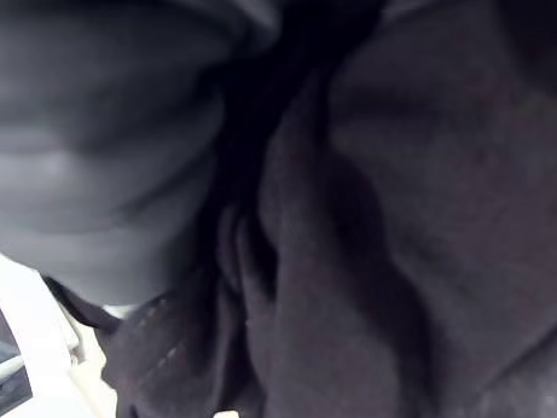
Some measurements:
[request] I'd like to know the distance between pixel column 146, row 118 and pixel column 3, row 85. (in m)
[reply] 0.019 m.
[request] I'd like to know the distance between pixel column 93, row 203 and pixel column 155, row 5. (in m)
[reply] 0.031 m.
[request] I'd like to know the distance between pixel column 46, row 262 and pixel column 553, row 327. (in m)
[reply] 0.112 m.
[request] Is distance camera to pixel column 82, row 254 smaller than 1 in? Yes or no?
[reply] No.
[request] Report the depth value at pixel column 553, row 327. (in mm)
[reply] 89 mm.
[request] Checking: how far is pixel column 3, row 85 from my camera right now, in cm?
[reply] 5.1 cm.
